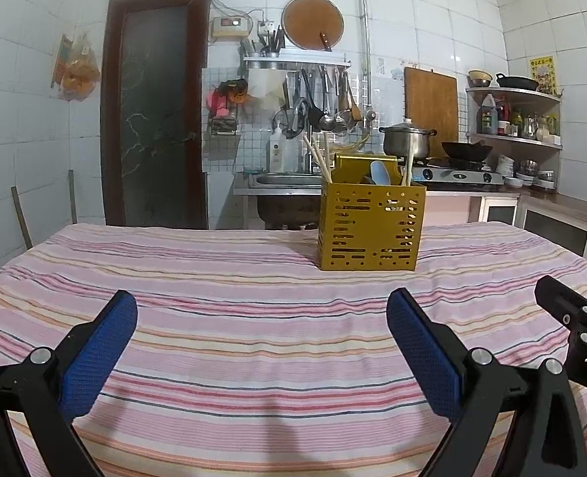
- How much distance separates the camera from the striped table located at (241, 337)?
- 0.279 m
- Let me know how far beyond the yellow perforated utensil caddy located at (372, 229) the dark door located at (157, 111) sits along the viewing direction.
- 1.056 m
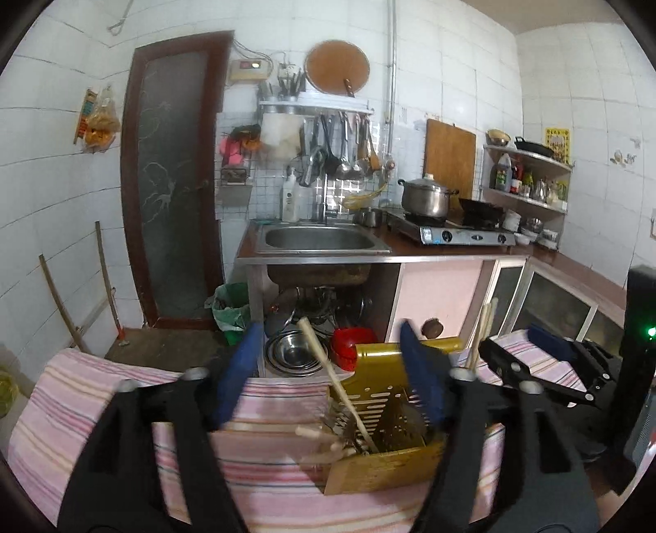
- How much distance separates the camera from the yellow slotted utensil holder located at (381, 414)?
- 0.228 m
